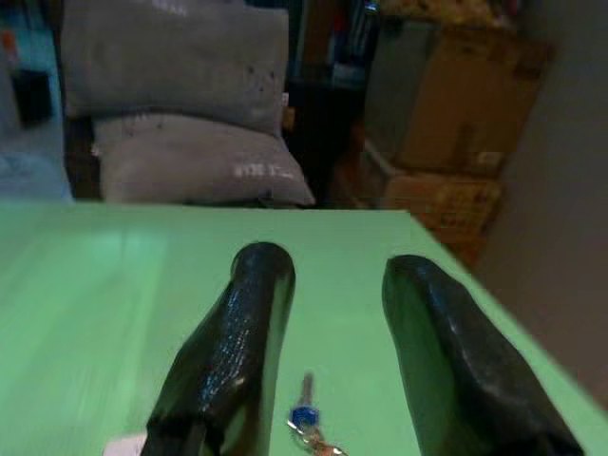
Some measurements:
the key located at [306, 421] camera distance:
10.1 in
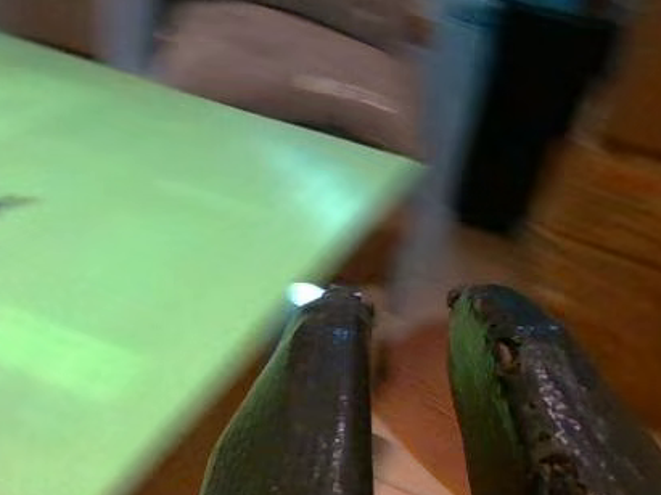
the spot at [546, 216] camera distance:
36.5 in
